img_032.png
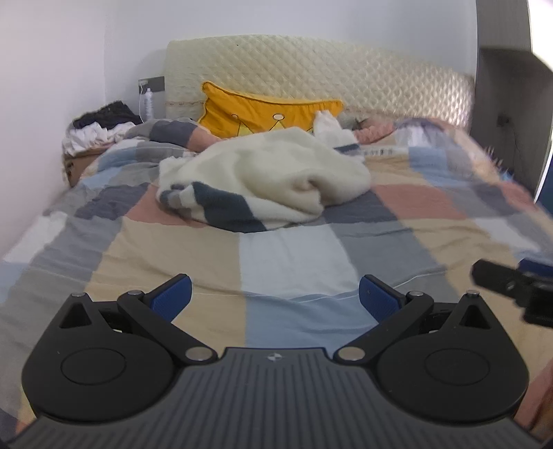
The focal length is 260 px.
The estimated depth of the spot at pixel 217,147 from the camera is 725 mm.
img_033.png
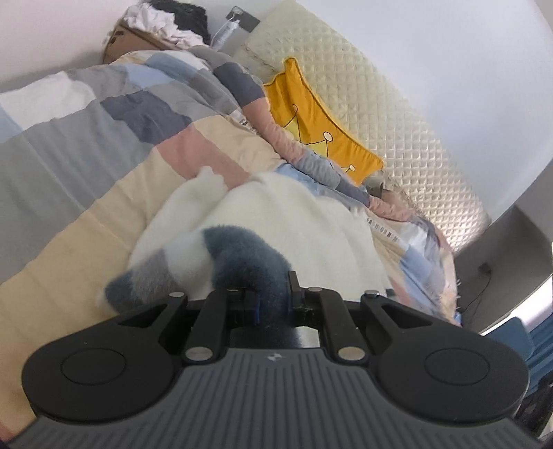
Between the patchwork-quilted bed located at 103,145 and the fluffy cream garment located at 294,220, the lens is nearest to the patchwork-quilted bed.
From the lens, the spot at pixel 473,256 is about 1476 mm away.
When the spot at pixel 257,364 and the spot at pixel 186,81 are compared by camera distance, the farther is the spot at pixel 186,81.
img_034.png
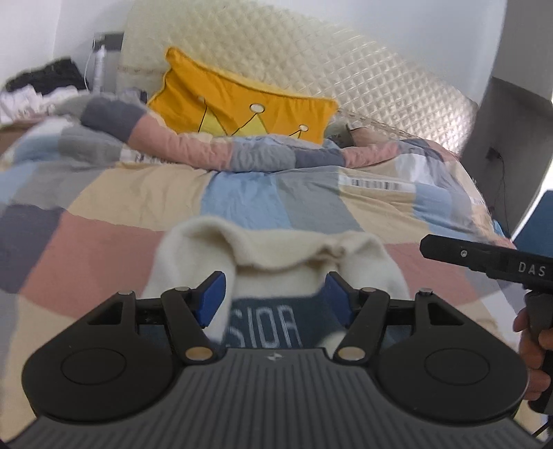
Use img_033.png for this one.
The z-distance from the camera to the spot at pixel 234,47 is 1118 mm.
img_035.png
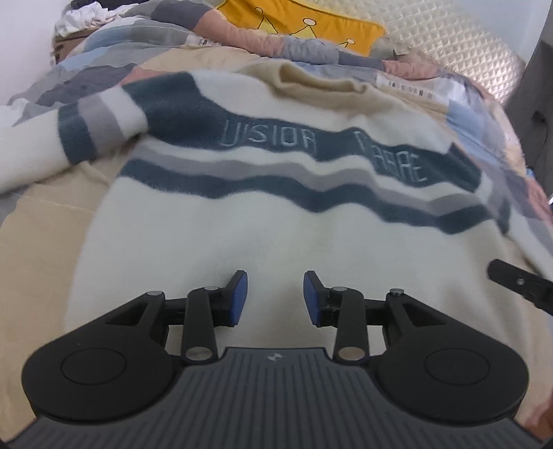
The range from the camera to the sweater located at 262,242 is 206 mm.
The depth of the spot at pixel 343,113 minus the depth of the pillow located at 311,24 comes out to -326 mm.
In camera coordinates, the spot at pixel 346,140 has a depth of 348 mm.
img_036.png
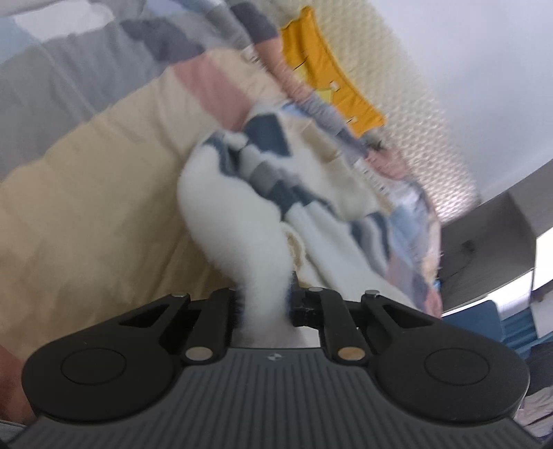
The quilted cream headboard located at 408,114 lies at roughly 1139 mm from the camera.
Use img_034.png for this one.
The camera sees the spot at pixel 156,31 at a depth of 734 mm.
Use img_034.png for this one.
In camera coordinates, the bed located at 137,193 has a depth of 427 mm.
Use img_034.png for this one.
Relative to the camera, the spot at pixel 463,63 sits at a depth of 1004 mm.
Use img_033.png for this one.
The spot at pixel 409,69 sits 1085 mm from the camera.
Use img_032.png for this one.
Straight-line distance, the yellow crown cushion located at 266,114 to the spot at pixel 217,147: 466 mm.
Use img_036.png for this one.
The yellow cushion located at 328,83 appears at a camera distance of 968 mm.
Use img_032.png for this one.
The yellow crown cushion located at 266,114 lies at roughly 1095 mm from the camera.
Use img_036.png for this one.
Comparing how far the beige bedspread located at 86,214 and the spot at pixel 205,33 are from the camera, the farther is the spot at pixel 205,33.
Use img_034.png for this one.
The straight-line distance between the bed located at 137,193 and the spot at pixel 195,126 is 367 mm.
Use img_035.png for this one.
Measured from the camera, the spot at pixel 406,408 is 38 mm away.
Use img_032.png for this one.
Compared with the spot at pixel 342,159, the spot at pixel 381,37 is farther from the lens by 431 mm.
